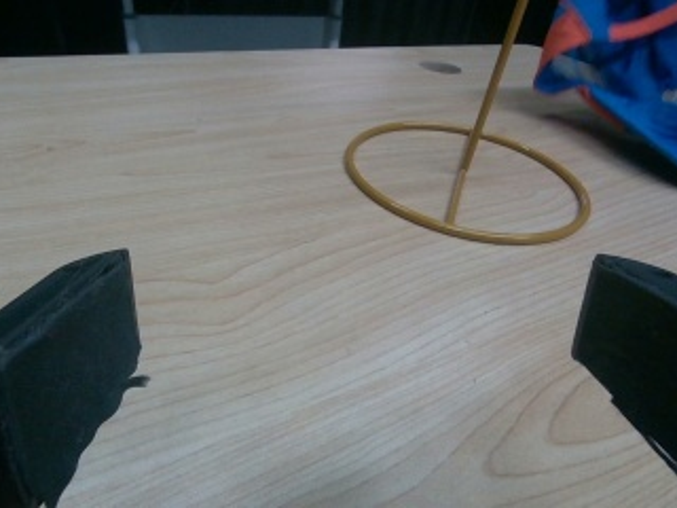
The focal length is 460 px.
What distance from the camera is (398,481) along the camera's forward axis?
0.463 feet

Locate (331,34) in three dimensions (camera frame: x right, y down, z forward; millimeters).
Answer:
(-32, -853, 1786)

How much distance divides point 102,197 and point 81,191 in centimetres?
1.4

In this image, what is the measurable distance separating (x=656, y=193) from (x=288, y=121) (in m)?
0.271

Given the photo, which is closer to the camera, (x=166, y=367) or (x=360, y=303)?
(x=166, y=367)

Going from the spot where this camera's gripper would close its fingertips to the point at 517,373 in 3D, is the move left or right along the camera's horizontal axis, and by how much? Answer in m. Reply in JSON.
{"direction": "right", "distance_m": 0.066}

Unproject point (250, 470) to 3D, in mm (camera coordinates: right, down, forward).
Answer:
(-27, 66, 137)

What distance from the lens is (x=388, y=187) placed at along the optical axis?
28.9 cm

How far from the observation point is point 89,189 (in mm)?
247

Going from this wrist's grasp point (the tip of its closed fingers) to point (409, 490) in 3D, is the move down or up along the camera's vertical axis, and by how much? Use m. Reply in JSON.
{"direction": "down", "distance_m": 0.064}

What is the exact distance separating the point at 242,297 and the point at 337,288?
0.140 feet

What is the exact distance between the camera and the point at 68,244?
0.683 ft

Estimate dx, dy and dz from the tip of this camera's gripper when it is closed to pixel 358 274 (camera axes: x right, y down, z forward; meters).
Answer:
(0.006, 0.002, 0.104)

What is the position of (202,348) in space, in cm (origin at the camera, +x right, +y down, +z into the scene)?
(-5.2, 3.6, 17.1)

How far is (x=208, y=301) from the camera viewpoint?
0.191 meters

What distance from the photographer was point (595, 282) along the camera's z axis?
8.9cm

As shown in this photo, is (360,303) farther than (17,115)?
No

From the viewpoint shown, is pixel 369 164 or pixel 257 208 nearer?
pixel 257 208

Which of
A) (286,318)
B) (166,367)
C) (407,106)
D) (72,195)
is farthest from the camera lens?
(407,106)

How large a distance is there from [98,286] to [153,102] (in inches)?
12.90

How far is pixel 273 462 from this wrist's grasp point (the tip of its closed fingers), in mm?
67

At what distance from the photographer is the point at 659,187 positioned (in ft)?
1.127

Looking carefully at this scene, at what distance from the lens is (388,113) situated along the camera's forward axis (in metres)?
0.396

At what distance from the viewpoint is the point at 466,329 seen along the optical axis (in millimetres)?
198

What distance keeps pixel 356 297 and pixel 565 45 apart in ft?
1.062

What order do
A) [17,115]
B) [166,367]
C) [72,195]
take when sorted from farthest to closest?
1. [17,115]
2. [72,195]
3. [166,367]

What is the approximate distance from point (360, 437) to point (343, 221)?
0.421ft
